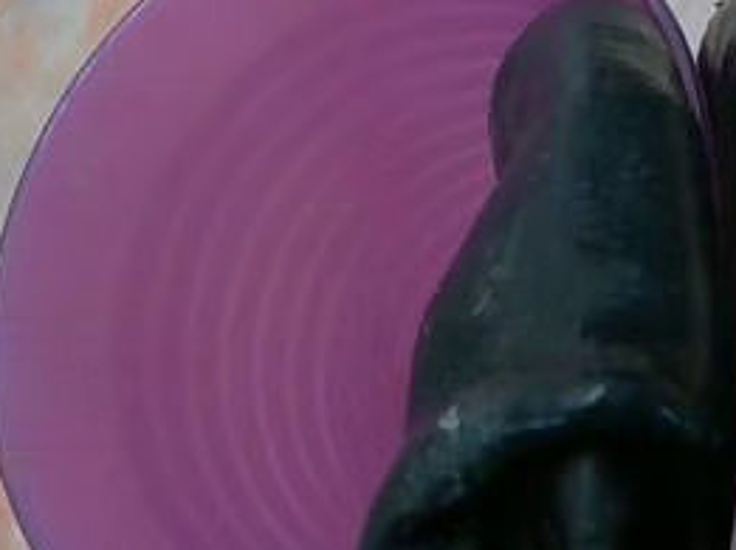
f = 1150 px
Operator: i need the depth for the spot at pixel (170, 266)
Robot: It's 14.7 centimeters away.
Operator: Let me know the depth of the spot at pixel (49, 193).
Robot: That's 14.3 centimeters.
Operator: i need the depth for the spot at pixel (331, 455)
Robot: Approximately 14.2 centimeters.
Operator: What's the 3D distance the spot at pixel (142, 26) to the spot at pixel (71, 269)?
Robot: About 3.1 centimeters, straight-line.
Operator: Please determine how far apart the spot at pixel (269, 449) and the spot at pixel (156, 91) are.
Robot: About 4.6 centimeters apart.
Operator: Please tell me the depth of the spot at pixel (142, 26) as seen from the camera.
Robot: Depth: 13.9 centimeters.
